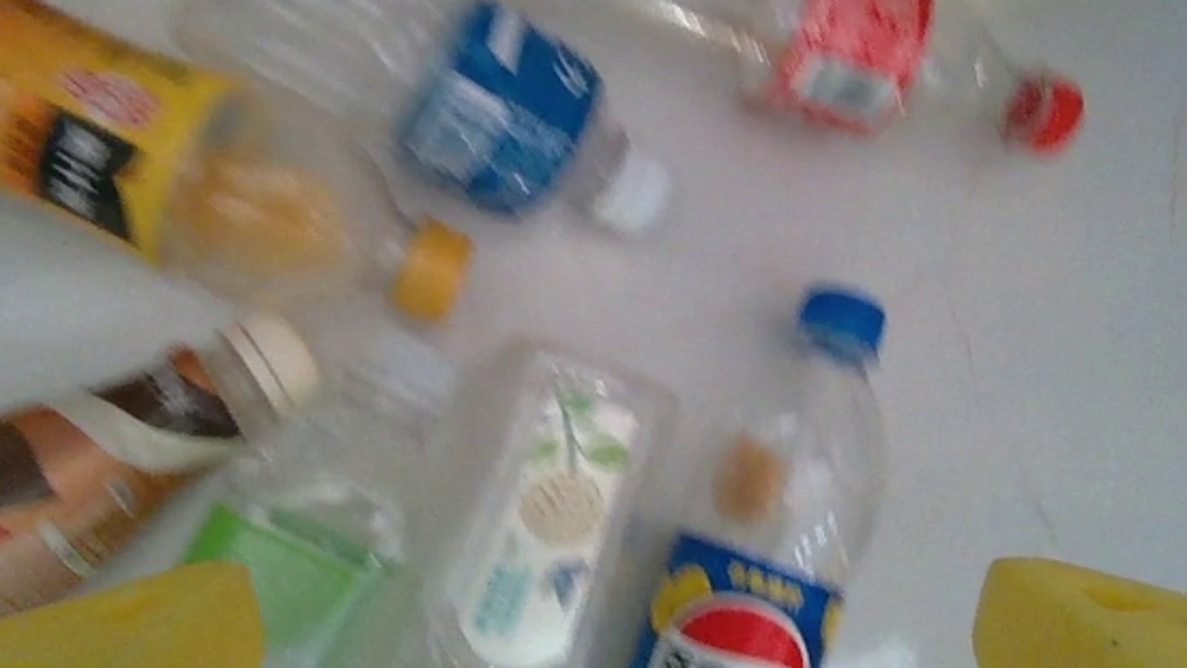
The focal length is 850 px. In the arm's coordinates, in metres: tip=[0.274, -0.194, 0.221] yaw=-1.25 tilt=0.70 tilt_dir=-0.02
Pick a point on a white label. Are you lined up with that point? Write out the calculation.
White label: pixel (529, 591)
Spot straight below the gripper: (474, 521)
Error right in the image: about 0.015 m
Error up in the image: about -0.020 m
Image right, in the arm's axes = (cos(yaw), sin(yaw)) = (cos(-1.25), sin(-1.25)) = (0.315, -0.949)
Image up, in the arm's axes = (-sin(yaw), cos(yaw)) = (0.949, 0.315)
Move = error right * image right + error up * image up = 0.015 * (0.315, -0.949) + (-0.020) * (0.949, 0.315) = (-0.014, -0.021) m
Target = tip + move = (0.274, -0.194) + (-0.014, -0.021) = (0.260, -0.215) m
Distance to move = sqrt((-0.014)^2 + (-0.021)^2) = 0.025 m
Lined up (within 0.02 m)? 0.025 >= 0.02, so no
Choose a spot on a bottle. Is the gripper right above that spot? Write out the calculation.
Bottle: pixel (844, 41)
Spot straight below the gripper: (474, 521)
Error right in the image: about 0.122 m
Error up in the image: about 0.154 m
Image right, in the arm's axes = (cos(yaw), sin(yaw)) = (cos(-1.25), sin(-1.25)) = (0.315, -0.949)
Image up, in the arm's axes = (-sin(yaw), cos(yaw)) = (0.949, 0.315)
Move = error right * image right + error up * image up = 0.122 * (0.315, -0.949) + 0.154 * (0.949, 0.315) = (0.185, -0.067) m
Target = tip + move = (0.274, -0.194) + (0.185, -0.067) = (0.459, -0.261) m
Distance to move = sqrt(0.185^2 + (-0.067)^2) = 0.197 m
Lined up (within 0.02 m)? 0.197 >= 0.02, so no
